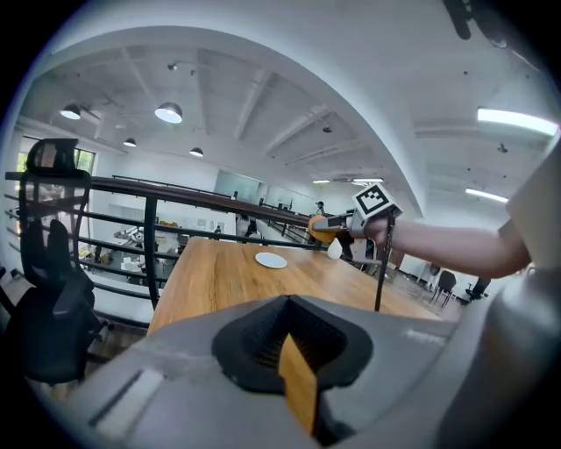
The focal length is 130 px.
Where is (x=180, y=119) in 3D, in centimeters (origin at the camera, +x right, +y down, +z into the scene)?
(-183.9, -192.4, 163.2)

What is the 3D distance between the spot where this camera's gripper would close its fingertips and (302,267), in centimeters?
57.3

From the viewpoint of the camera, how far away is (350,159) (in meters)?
4.021

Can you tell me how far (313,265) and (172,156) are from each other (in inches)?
252.98

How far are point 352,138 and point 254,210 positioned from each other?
3863 mm

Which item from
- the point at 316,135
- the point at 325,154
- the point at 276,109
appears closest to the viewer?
the point at 276,109

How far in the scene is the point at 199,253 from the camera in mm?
497

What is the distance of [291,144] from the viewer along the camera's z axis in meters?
4.513

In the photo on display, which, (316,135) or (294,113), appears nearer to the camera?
(294,113)

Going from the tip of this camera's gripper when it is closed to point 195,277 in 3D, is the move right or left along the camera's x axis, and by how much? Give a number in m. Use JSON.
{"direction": "left", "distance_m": 0.276}

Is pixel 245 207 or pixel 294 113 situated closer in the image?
pixel 245 207

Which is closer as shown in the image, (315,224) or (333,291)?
(315,224)

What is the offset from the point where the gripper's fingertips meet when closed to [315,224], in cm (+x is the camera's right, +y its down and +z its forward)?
(7.4, -5.9, 21.4)

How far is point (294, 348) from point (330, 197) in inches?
254.43

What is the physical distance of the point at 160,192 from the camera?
558mm

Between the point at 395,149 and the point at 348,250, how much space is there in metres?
2.209

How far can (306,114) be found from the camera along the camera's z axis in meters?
2.824

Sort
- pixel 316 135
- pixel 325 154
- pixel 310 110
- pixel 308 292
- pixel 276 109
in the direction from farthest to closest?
pixel 325 154 > pixel 316 135 > pixel 276 109 > pixel 310 110 > pixel 308 292

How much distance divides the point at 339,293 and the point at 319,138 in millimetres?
4495

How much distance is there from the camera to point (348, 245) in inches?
12.06

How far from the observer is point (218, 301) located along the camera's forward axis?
29.6cm

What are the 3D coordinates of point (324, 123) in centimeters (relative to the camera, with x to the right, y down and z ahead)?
(110.4, -268.1, 283.5)

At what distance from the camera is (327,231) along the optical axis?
30.8 centimetres

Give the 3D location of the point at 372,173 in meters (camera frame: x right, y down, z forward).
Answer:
(3.247, -1.922, 4.055)

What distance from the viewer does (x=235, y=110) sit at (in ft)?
10.740

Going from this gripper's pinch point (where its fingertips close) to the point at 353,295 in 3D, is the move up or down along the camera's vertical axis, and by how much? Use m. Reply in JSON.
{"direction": "down", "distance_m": 0.237}

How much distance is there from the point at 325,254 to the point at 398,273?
4.668 metres
